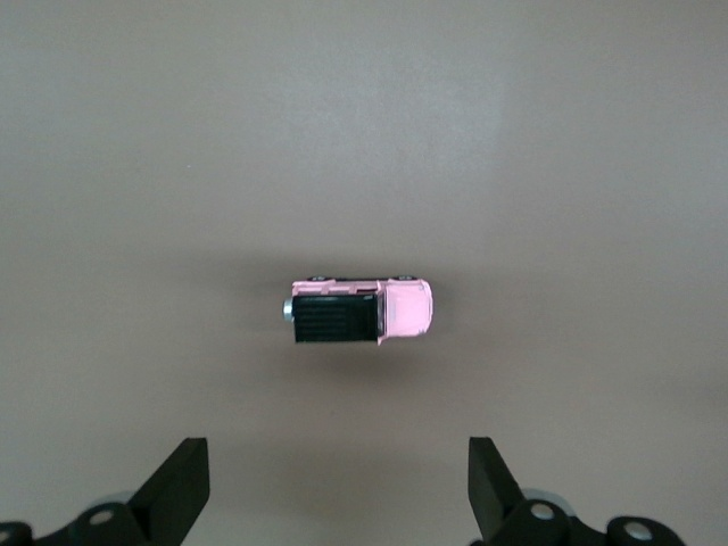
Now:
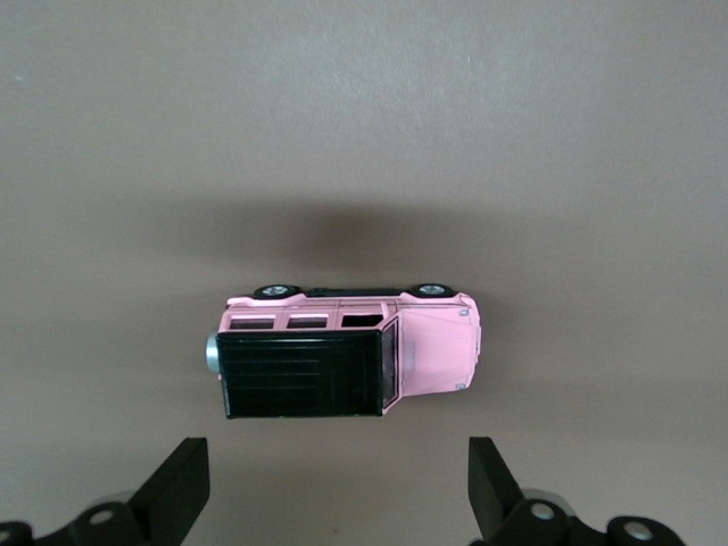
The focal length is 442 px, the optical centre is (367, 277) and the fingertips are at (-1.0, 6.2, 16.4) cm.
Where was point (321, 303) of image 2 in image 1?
[344, 283]
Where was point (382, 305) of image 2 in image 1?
[378, 283]
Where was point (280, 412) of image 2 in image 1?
[324, 339]
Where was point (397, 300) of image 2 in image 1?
[385, 282]
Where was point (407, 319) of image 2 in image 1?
[391, 291]
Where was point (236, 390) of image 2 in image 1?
[301, 326]
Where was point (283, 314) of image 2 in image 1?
[325, 288]
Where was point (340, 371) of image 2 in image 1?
[355, 316]
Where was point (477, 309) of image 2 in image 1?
[429, 288]
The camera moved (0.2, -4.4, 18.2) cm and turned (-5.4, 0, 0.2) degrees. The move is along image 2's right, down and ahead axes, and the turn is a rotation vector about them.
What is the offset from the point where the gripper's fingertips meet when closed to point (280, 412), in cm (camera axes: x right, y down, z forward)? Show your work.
Match in image 1: (324, 339)
Lens distortion: small
With the camera's turn undone = (324, 339) rotated by (5.4, 0, -0.2) degrees = (325, 297)
Disparity in y = 297 - 412 = -115 px
Pixels from centre = 297 - 277 = 20 px
Depth = (focal length * move down - pixels from centre * move ahead) / disparity = (442 * (-4.4) - 20 * 18.2) / (-115) = (-1944.8 - 364) / (-115) = -2308.8 / (-115) = 20.1 cm
Right of the camera = (x - centre x) * depth / focal length = (280 - 367) * 20.1 / 442 = -4.0 cm
Down from the camera = (y - centre y) * depth / focal length = (412 - 277) * 20.1 / 442 = 6.1 cm
From the fingertips = (right, down, depth) - fingertips = (-4.0, 6.1, 20.1) - (-1.0, 6.2, 16.4) = (-3.0, -0.1, 3.7) cm
Would closing now pinch that exact spot? no
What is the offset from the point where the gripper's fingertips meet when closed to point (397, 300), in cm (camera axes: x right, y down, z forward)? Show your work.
Match in image 1: (385, 282)
Lens distortion: small
With the camera's turn undone = (385, 282) rotated by (5.4, 0, -0.2) degrees = (385, 240)
Disparity in y = 240 - 300 = -60 px
Pixels from centre = 240 - 277 = -37 px
Depth = (focal length * move down - pixels from centre * move ahead) / disparity = (442 * (-4.4) - (-37) * 18.2) / (-60) = (-1944.8 - (-673.4)) / (-60) = -1271.4 / (-60) = 21.2 cm
Right of the camera = (x - centre x) * depth / focal length = (397 - 367) * 21.2 / 442 = 1.4 cm
Down from the camera = (y - centre y) * depth / focal length = (300 - 277) * 21.2 / 442 = 1.1 cm
From the fingertips = (right, down, depth) - fingertips = (1.4, 1.1, 21.2) - (-1.0, 6.2, 16.4) = (2.4, -5.1, 4.8) cm
Would closing now pinch that exact spot? no
